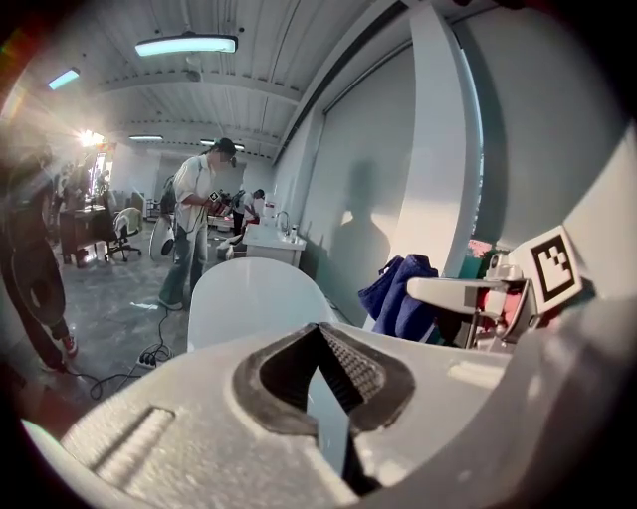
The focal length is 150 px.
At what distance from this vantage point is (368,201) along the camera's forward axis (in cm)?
87.4

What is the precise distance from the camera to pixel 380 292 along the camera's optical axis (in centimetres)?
19.7

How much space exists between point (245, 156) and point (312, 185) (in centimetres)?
323.8

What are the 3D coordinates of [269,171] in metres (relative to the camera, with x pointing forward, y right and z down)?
(3.791, -1.373, -2.241)

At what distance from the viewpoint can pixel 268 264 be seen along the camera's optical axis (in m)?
1.007

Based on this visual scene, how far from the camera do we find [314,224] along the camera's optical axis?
153.6 cm

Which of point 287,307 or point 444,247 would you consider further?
point 287,307

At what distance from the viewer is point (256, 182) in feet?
12.449

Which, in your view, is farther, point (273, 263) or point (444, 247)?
point (273, 263)

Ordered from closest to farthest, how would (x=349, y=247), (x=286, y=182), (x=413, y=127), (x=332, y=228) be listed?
1. (x=413, y=127)
2. (x=349, y=247)
3. (x=332, y=228)
4. (x=286, y=182)

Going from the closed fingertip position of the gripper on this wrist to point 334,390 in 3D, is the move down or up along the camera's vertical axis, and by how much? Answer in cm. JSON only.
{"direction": "down", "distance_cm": 4.0}

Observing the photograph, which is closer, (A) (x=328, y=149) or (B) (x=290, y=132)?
(A) (x=328, y=149)

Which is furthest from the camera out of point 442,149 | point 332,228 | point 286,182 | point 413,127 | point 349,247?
point 286,182

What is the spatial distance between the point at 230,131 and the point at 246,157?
38.21 inches

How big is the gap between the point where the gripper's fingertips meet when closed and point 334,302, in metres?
1.003

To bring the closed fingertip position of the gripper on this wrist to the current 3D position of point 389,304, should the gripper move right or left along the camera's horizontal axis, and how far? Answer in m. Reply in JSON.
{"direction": "right", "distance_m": 0.081}

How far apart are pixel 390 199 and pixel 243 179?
4.244m

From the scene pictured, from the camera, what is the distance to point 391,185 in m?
0.720

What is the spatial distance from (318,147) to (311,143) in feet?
0.343

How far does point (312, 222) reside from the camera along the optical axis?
159.8 cm

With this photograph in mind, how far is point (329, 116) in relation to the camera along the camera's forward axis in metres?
1.535

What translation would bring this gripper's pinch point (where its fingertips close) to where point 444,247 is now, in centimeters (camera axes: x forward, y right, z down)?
(24.4, 35.1, -6.6)

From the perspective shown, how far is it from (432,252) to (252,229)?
154.4 cm

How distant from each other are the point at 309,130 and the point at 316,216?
3.995 feet

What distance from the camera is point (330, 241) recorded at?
1216mm

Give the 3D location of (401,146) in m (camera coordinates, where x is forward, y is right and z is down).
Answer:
(0.659, 0.454, -0.575)

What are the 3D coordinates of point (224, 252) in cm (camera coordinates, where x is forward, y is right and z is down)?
(257.1, -177.8, 1.1)
